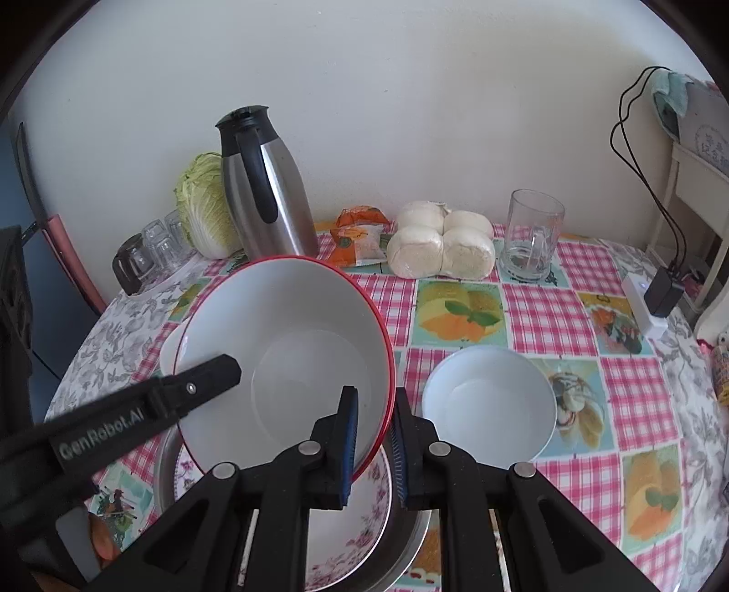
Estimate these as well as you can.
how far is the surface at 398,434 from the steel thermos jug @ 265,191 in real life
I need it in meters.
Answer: 0.318m
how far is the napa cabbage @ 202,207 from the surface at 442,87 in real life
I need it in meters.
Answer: 0.466m
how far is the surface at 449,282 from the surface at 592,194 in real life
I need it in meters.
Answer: 0.411m
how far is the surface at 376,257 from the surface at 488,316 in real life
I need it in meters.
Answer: 0.181m
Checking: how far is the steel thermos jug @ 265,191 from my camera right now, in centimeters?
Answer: 30.0cm
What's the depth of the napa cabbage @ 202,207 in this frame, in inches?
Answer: 15.7in
